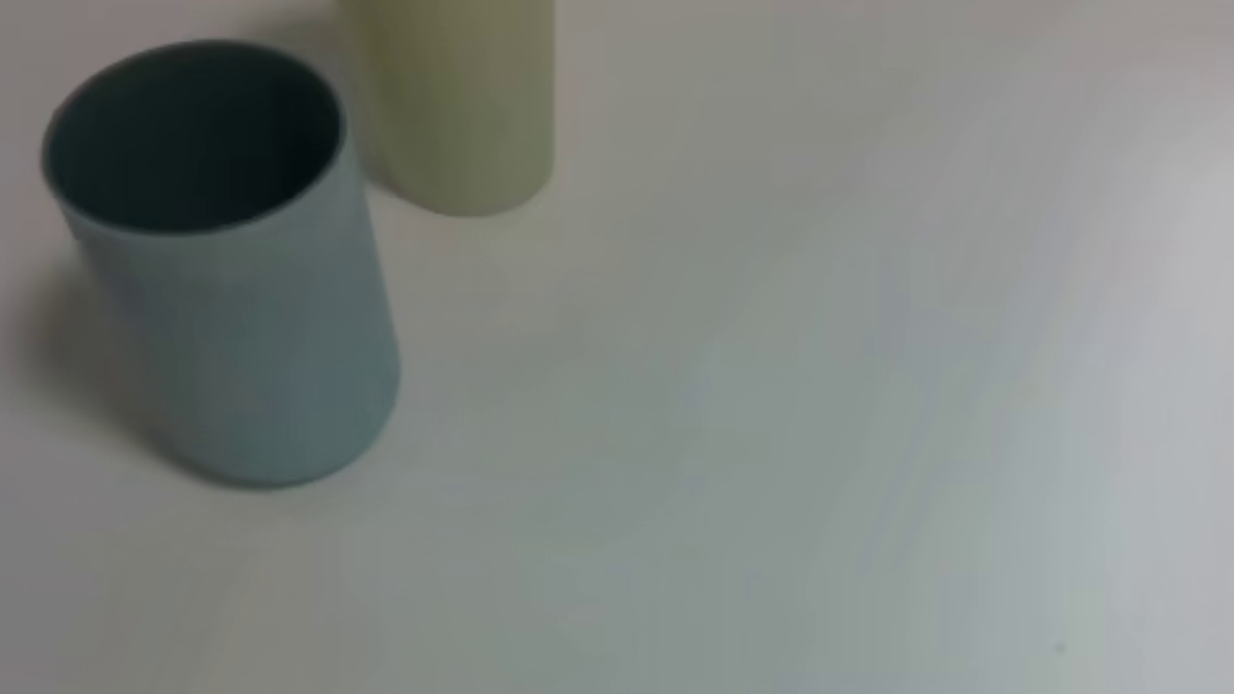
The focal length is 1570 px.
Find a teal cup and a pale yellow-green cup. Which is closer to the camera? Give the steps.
Teal cup: pixel (225, 270), depth ≈ 35.2 cm
Pale yellow-green cup: pixel (439, 50), depth ≈ 43.1 cm
Depths: 35.2 < 43.1
Closer to the camera: teal cup
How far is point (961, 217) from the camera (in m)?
0.504
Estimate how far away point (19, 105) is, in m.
0.519
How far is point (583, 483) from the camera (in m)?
0.436
